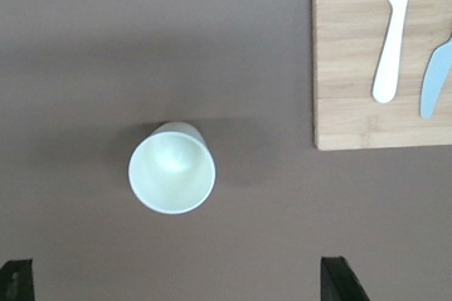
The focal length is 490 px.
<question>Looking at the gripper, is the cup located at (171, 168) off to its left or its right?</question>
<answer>left</answer>
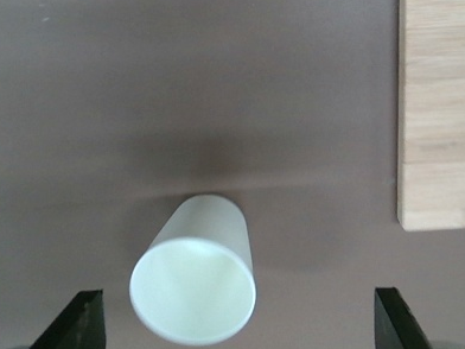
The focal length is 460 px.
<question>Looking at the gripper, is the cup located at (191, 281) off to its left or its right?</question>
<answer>left</answer>
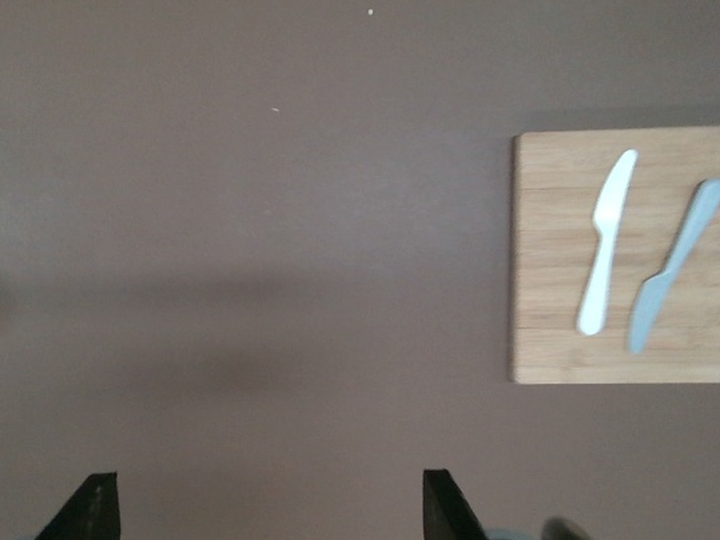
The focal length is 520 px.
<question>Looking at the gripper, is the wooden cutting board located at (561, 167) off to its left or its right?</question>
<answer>right</answer>
